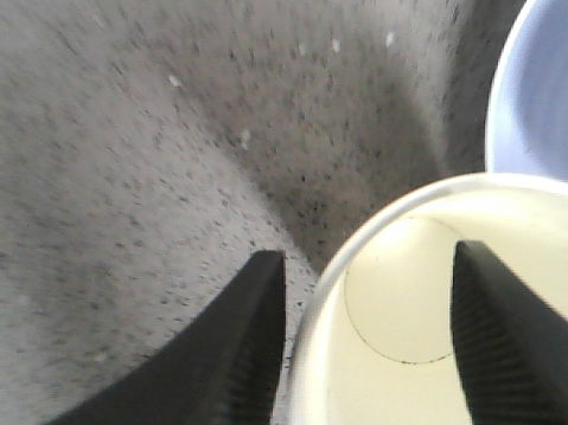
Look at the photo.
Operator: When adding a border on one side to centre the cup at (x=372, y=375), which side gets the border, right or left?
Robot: right
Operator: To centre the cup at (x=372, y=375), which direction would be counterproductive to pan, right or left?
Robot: left
